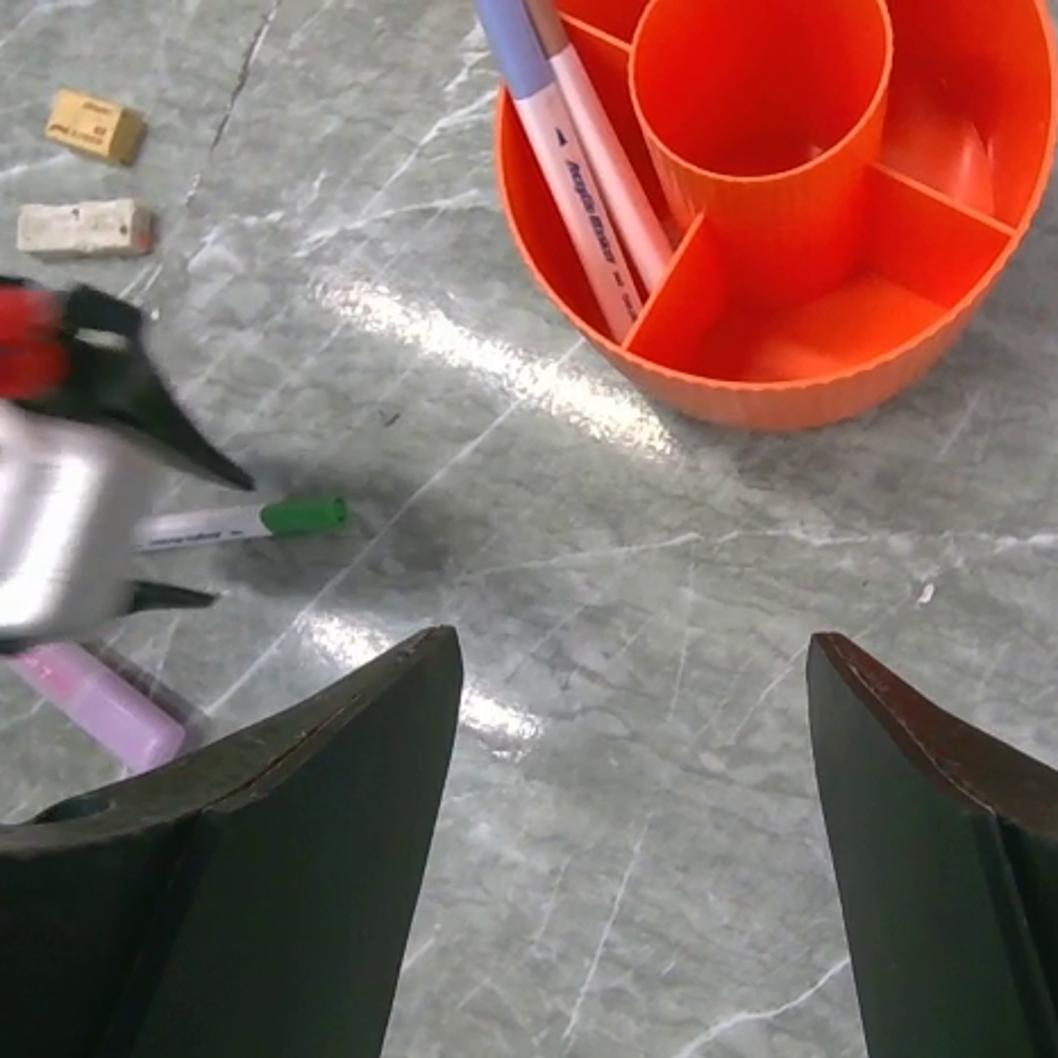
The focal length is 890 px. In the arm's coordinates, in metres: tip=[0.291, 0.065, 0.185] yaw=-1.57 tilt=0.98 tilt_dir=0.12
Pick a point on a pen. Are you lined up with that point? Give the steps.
Pen: pixel (523, 66)
Going straight down, the gripper lands at: (737, 636)
Offset right in the image ≈ -0.044 m
Offset up in the image ≈ 0.150 m
Image right, in the arm's axes = (cos(yaw), sin(yaw)) = (cos(-1.57), sin(-1.57)) = (0.001, -1.000)
Image up, in the arm's axes = (-sin(yaw), cos(yaw)) = (1.000, 0.001)
Move = offset right × image right + offset up × image up = -0.044 × (0.001, -1.000) + 0.150 × (1.000, 0.001) = (0.150, 0.044) m
New position = tip + move = (0.291, 0.065) + (0.150, 0.044) = (0.441, 0.109) m
Length of the move = √(0.150² + 0.044²) = 0.156 m
Lined up (within 0.02 m)? 0.156 ≥ 0.02, so no
